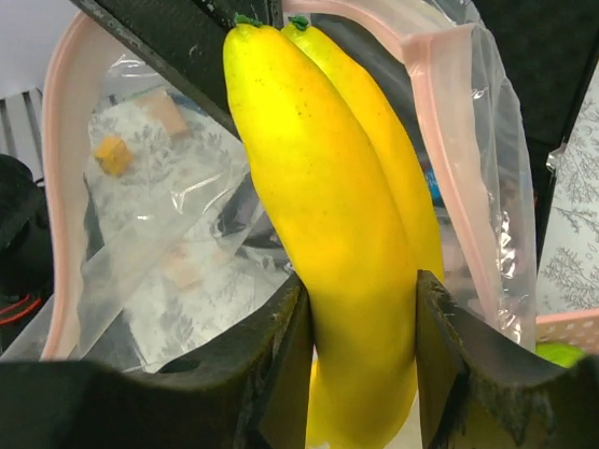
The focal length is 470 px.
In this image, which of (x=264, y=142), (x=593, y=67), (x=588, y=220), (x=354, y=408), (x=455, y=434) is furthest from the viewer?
(x=588, y=220)

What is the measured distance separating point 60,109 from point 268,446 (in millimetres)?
117

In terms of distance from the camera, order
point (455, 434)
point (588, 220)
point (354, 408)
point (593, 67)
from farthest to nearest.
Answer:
point (588, 220)
point (593, 67)
point (354, 408)
point (455, 434)

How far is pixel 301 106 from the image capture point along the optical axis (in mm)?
108

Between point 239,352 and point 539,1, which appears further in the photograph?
point 539,1

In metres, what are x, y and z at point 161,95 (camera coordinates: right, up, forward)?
(-0.177, 0.168, 0.635)

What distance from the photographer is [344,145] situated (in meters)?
0.110

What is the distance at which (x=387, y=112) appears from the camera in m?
0.134

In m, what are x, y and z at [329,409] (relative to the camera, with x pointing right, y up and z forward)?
(0.009, -0.056, 0.140)

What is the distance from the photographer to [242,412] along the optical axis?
2.50 inches

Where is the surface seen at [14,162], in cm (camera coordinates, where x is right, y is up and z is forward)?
(-22.7, 5.1, 40.9)

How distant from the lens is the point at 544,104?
17.64 inches

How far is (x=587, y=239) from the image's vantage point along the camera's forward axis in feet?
1.432

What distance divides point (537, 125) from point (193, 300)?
0.390 m

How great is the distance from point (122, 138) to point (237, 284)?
26.5 centimetres

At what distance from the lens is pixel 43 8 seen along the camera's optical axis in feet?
2.016

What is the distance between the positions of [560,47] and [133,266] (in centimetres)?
47.3

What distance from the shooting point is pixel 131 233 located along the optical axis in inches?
20.19

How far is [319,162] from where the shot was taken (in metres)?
0.108

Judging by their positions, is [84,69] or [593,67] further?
[593,67]

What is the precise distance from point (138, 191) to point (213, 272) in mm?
148

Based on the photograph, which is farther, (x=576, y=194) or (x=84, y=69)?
(x=576, y=194)

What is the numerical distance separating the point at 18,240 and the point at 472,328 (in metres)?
0.434
